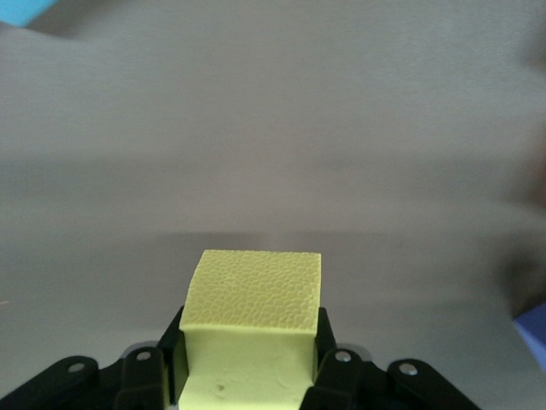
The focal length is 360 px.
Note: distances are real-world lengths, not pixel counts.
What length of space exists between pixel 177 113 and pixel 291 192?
96mm

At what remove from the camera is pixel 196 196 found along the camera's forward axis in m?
0.26

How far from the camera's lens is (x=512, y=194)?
10.27 inches

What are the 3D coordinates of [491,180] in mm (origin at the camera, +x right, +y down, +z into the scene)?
(160, -18, 258)

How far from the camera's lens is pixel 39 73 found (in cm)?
23.2

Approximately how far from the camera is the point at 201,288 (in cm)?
15.2

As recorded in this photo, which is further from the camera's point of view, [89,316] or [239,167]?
[89,316]

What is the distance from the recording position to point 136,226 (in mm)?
261

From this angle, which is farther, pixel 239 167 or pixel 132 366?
pixel 239 167

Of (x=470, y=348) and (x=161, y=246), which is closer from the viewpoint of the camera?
(x=161, y=246)

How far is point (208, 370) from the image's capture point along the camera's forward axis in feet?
0.46

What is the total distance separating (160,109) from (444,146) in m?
0.20

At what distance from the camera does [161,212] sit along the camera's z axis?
259 millimetres

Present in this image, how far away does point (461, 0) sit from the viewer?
0.23m

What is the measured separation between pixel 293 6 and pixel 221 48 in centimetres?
5.2

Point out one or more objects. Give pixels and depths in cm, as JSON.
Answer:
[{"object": "yellow block", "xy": [251, 292], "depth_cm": 14.9}]

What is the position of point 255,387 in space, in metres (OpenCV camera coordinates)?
(-0.007, 0.072, 0.139)

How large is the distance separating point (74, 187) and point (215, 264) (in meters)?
0.15
